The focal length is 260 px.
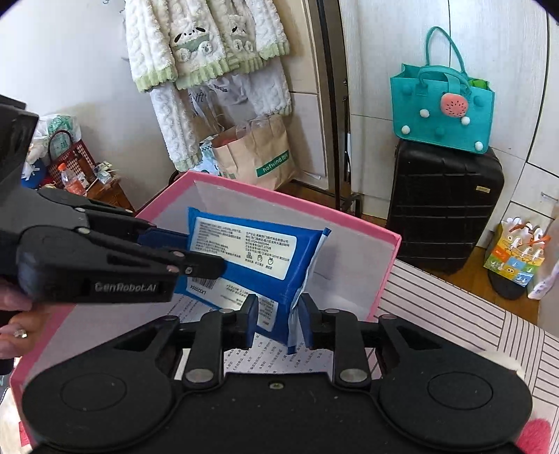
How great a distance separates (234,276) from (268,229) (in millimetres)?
40

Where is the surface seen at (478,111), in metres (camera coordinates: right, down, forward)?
(0.507, -0.327, 0.441)

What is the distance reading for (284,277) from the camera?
164mm

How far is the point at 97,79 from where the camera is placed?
0.80 m

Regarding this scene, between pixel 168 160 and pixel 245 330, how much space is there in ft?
4.74

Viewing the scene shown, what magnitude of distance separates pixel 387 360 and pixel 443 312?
0.19 m

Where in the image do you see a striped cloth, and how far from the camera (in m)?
[454,314], 0.203 m

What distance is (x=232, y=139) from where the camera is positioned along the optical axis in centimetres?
101.0

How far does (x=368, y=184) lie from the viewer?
1.01 m

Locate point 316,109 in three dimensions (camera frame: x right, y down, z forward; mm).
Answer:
(167, -553, 983)

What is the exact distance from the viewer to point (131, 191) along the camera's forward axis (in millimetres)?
1215

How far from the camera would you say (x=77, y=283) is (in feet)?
0.26

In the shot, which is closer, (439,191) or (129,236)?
(129,236)

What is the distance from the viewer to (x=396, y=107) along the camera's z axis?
0.56 m

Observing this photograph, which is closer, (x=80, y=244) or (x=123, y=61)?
(x=80, y=244)

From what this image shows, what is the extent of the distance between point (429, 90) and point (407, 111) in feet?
0.30

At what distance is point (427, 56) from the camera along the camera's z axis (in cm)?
51.3

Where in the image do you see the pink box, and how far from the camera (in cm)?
[266,193], 19.6 cm

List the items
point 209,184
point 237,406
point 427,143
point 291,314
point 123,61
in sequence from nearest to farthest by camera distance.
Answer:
point 237,406 < point 291,314 < point 209,184 < point 427,143 < point 123,61
